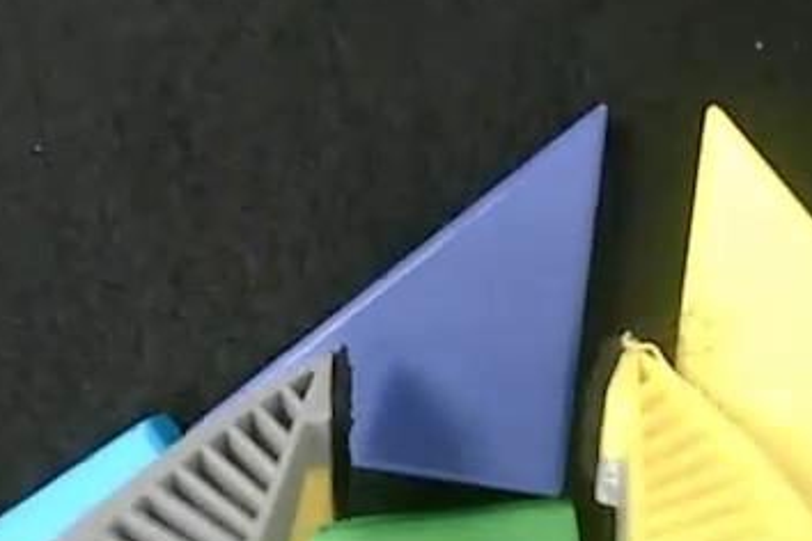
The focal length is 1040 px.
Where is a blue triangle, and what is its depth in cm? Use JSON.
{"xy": [480, 347], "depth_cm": 12.3}
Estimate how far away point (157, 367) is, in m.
0.135
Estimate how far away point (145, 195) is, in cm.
13.5
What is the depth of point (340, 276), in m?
0.133
